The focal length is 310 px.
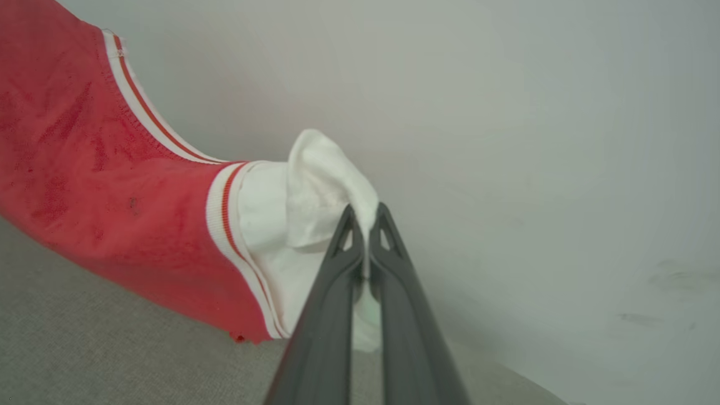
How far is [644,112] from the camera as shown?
25.8 cm

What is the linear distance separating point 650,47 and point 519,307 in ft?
1.231

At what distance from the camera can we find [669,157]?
0.273 m

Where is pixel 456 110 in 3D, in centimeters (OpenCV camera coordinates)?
(10.1, -9.7, 31.1)

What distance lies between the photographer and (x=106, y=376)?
205 millimetres

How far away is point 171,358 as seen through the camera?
0.226 m

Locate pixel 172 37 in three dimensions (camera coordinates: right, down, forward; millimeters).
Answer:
(-232, -205, 363)

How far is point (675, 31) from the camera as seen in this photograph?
0.217 m

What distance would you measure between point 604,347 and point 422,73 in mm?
506

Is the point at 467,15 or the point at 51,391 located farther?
the point at 467,15

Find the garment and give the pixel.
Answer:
(77, 159)

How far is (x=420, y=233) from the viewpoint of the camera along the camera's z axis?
434 millimetres

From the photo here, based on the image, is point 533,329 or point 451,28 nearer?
point 451,28

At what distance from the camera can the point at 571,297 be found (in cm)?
42.0

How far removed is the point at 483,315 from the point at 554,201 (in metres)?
0.246

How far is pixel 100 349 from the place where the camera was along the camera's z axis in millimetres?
214

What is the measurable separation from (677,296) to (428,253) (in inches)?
12.43

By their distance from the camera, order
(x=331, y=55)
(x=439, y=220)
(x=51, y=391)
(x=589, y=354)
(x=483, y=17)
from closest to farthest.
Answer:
(x=51, y=391)
(x=483, y=17)
(x=331, y=55)
(x=439, y=220)
(x=589, y=354)
